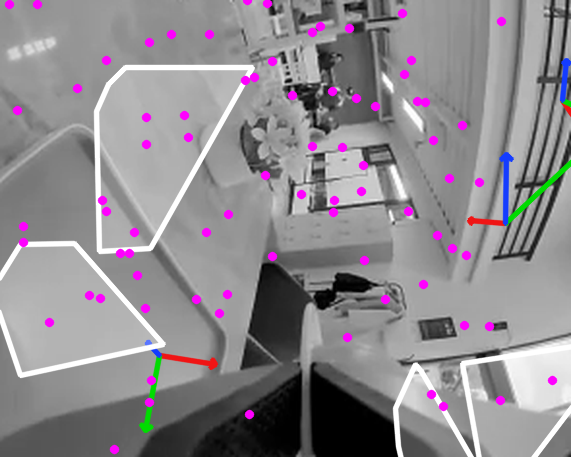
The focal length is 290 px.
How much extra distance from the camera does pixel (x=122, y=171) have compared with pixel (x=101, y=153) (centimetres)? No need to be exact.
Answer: Roughly 7 cm.
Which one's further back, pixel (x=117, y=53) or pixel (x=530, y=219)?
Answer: Pixel (x=530, y=219).
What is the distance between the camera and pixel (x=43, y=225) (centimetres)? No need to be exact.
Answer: Roughly 20 cm.
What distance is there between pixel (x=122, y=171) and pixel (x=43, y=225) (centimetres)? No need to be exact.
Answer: Roughly 13 cm.
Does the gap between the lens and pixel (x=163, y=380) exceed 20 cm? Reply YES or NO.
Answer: YES.
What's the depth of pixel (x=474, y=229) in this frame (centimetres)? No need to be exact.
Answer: Roughly 316 cm.
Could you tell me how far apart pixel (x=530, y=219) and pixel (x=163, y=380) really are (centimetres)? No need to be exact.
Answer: Roughly 452 cm.
